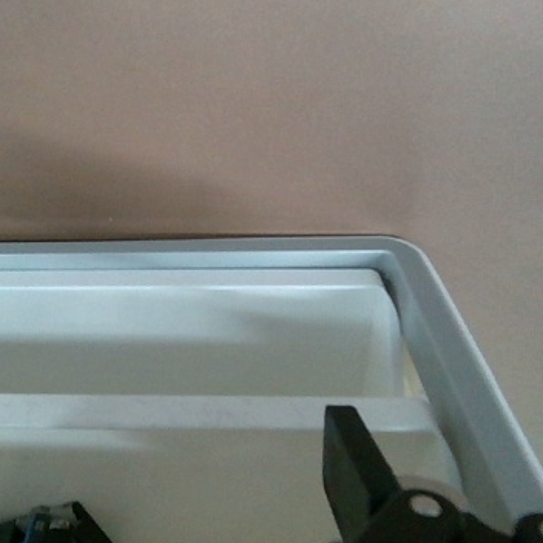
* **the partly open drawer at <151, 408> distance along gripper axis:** 1.2 centimeters
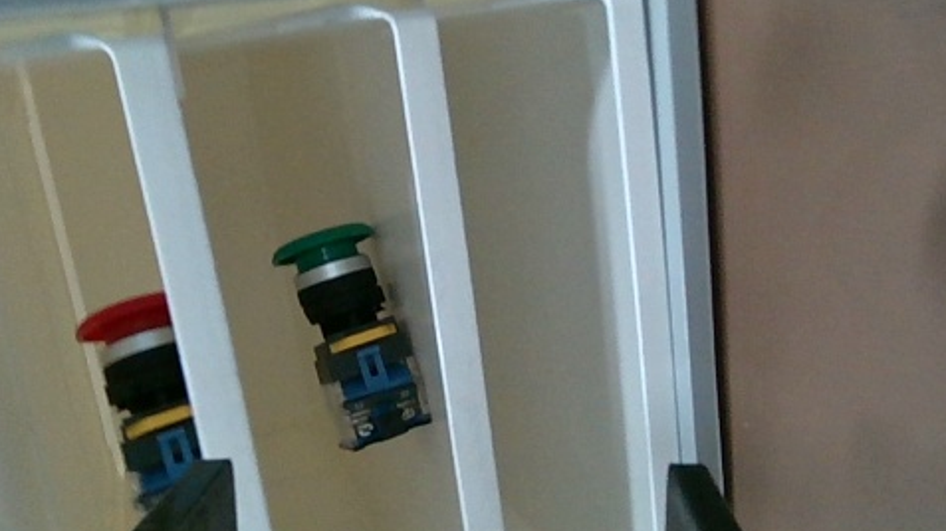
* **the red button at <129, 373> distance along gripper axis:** 10.3 centimeters
